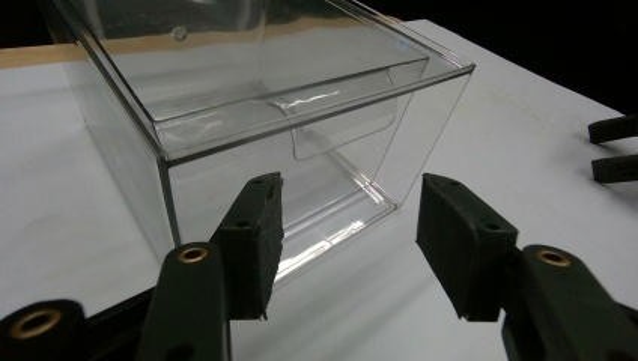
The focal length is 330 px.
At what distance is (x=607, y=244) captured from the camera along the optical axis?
0.256m

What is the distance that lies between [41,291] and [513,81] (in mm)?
556

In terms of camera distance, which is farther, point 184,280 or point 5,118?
point 5,118

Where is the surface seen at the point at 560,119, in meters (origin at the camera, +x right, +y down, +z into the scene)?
(0.303, -0.077, 0.407)

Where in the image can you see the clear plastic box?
(264,113)

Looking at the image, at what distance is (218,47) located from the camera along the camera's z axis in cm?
28.3

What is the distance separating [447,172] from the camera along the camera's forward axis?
0.286 meters

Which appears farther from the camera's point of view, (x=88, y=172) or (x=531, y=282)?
(x=88, y=172)

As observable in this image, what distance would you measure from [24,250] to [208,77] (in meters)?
0.186

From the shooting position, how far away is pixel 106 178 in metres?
0.213

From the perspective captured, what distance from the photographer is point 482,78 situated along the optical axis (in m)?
0.453

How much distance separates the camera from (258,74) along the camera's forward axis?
1.051 feet

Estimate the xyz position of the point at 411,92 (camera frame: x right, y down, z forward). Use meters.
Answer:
(0.039, -0.037, 0.137)

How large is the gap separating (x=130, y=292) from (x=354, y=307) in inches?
4.61

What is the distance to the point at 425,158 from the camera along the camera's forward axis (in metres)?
0.208

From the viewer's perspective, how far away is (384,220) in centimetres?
23.1

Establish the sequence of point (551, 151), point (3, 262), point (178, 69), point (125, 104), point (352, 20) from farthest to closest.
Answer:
point (551, 151) → point (178, 69) → point (352, 20) → point (3, 262) → point (125, 104)

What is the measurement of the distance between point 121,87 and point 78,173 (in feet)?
0.498
